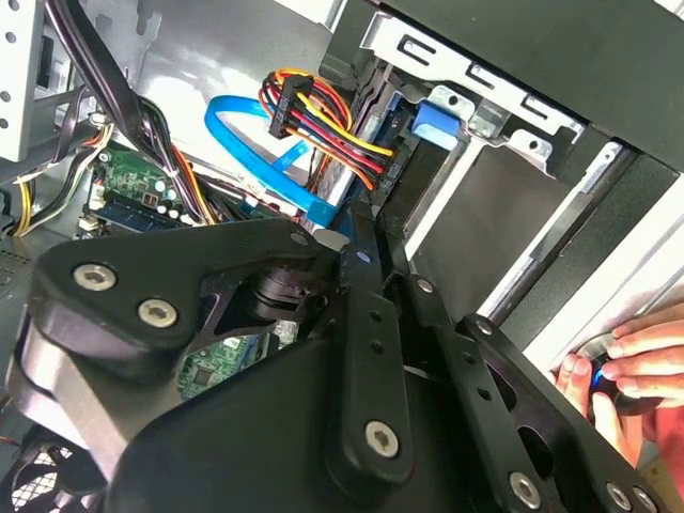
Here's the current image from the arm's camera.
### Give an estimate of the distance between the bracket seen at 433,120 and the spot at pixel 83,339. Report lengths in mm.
132

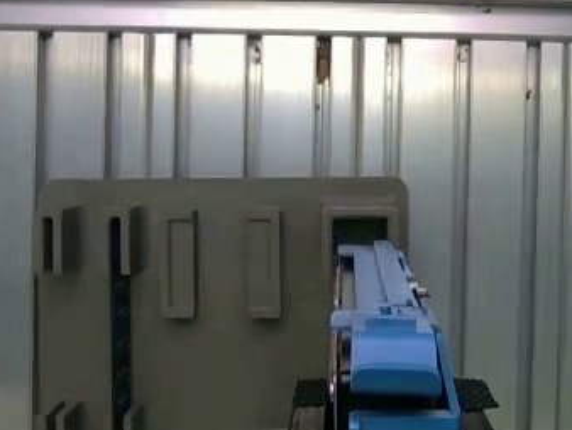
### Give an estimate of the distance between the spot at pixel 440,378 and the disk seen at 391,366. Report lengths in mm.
10

